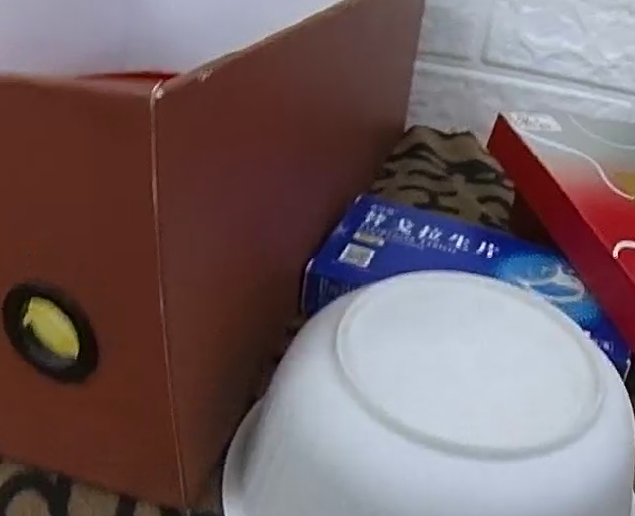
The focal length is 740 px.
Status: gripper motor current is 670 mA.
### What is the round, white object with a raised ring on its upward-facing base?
It is a bowl that has been placed upside down.

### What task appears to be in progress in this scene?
The task is not clear from the photo, although it may involve handling or sorting the household items in view.

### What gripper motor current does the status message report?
The reported gripper motor current is 670 mA.

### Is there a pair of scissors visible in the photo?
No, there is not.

### What's the camera's distance to the white bowl located at column 443, row 453? Give it in inches. A rough figure will do.
About 6in.

